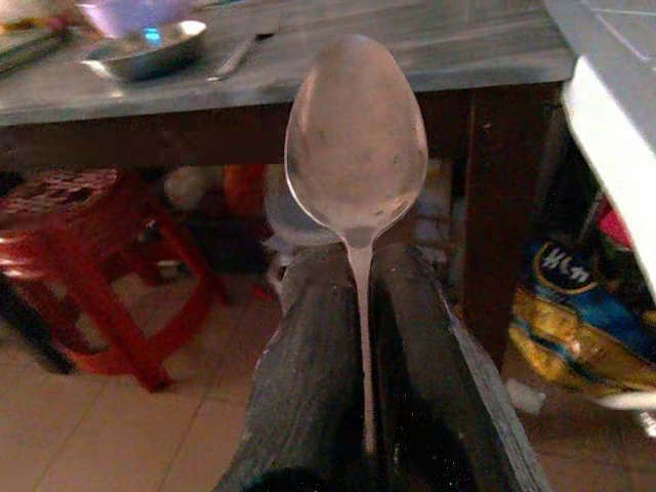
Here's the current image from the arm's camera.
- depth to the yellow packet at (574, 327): 67.0 cm
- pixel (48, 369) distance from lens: 96.6 cm
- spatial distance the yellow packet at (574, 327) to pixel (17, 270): 95.0 cm
